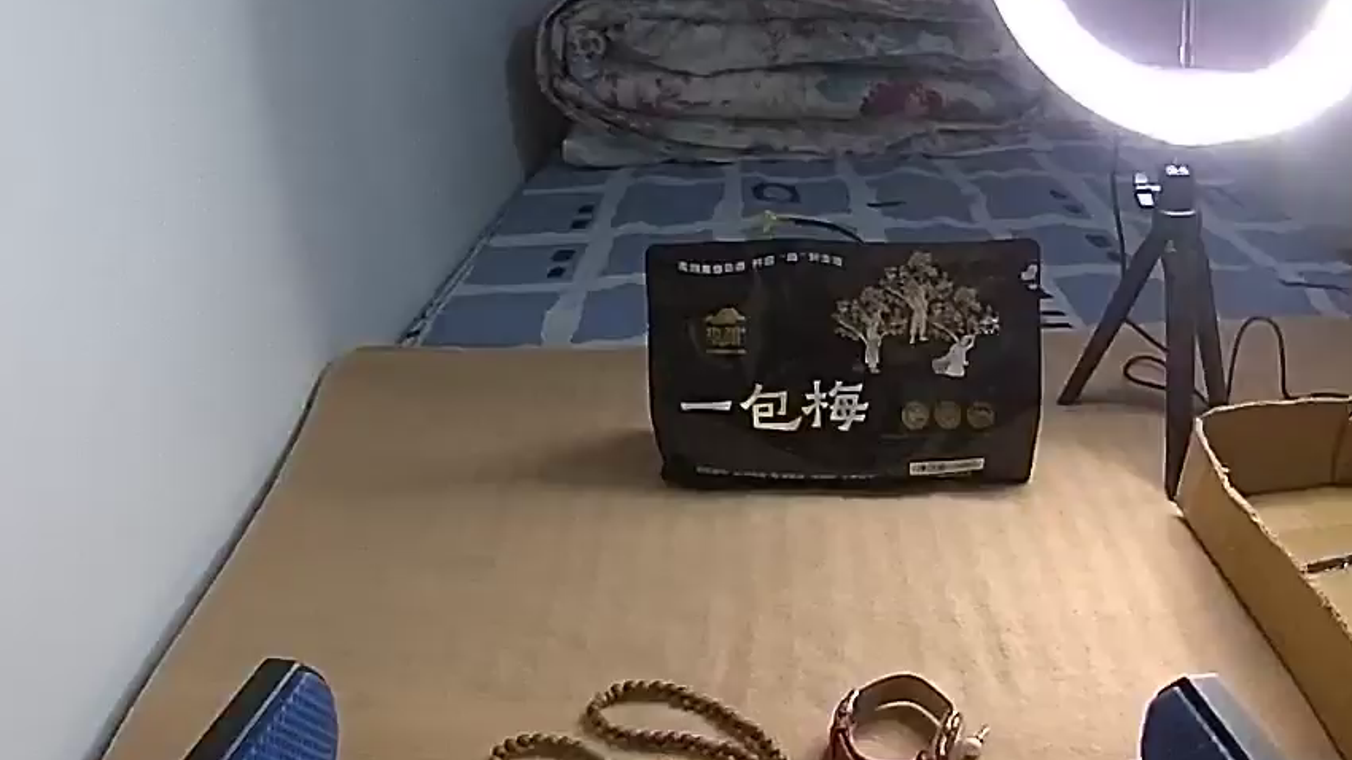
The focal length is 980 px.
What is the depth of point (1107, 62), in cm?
51.2
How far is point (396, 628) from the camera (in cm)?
49.4
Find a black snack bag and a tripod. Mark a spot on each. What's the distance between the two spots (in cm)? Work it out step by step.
Black snack bag: at (791, 360), depth ≈ 58.2 cm
Tripod: at (1171, 244), depth ≈ 56.6 cm
Difference across the image ≈ 25.1 cm
Depth difference = 58.2 - 56.6 = 1.6 cm
Straight-line distance = √(difference across the image² + depth difference²) = √(25.1² + 1.6²) = 25.2 cm
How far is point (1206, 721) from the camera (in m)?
0.093
